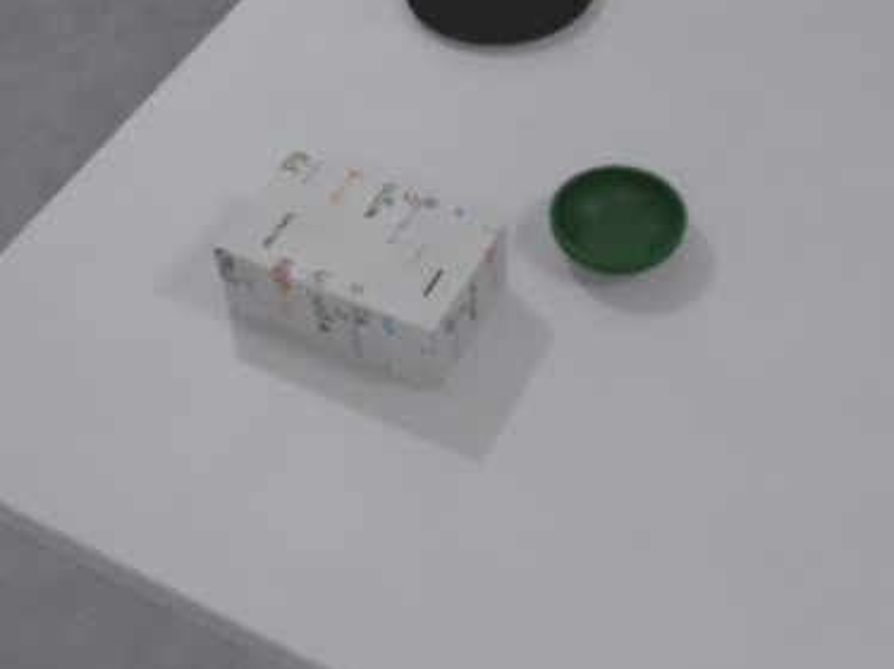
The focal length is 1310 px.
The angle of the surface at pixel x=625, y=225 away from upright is 88°.
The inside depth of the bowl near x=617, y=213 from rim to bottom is 23 millimetres.
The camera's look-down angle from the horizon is 53°.
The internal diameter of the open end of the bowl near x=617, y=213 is 75 millimetres.
